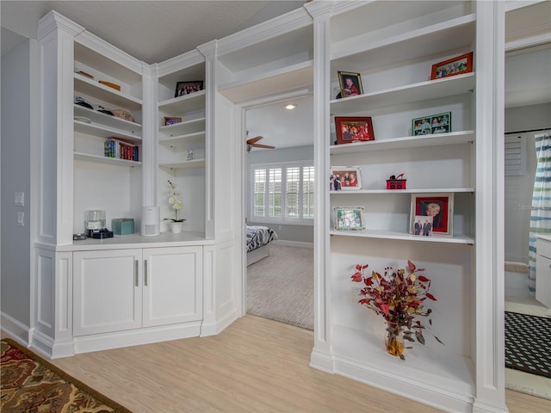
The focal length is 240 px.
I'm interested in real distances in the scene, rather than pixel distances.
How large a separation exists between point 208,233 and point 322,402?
1521 millimetres

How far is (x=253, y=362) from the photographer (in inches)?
70.6

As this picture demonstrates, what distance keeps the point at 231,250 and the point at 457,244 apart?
192 cm

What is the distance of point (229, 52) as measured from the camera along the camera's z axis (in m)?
2.10

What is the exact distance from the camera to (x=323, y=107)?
170cm

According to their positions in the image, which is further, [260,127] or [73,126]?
[260,127]

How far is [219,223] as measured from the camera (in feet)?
7.39

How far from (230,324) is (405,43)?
107 inches

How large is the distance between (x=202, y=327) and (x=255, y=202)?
5069mm

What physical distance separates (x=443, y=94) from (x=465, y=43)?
327 mm

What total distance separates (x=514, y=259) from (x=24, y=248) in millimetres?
4007

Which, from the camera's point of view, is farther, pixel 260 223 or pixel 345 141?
pixel 260 223

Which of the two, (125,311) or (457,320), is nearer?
(457,320)

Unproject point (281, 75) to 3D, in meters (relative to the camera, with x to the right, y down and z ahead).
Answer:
(0.05, -1.06, 1.91)

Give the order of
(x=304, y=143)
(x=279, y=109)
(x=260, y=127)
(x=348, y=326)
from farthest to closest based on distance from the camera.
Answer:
(x=304, y=143)
(x=260, y=127)
(x=279, y=109)
(x=348, y=326)

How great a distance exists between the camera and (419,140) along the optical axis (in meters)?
1.53

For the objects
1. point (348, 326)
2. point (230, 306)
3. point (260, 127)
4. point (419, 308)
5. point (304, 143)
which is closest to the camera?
point (419, 308)

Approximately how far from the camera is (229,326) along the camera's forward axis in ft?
7.65

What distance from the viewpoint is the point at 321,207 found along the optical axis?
1735 mm

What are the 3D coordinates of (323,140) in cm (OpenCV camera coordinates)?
(35, -48, 171)

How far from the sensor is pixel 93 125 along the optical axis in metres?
2.18

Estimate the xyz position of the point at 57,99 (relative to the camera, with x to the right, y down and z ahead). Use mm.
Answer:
(-1742, -856, 1887)

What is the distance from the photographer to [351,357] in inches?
64.7
